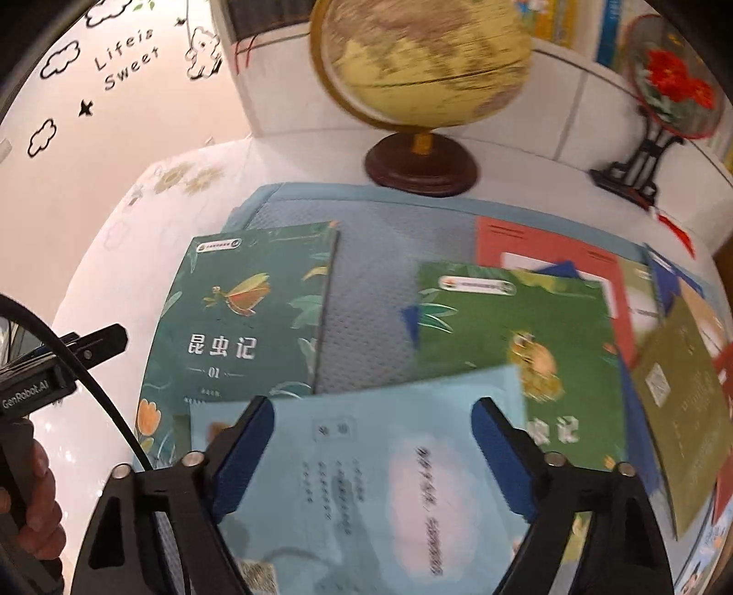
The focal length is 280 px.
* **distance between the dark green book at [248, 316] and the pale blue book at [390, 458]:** 14.6 centimetres
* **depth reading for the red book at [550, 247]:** 21.2 centimetres
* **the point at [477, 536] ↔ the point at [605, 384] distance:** 13.8 centimetres
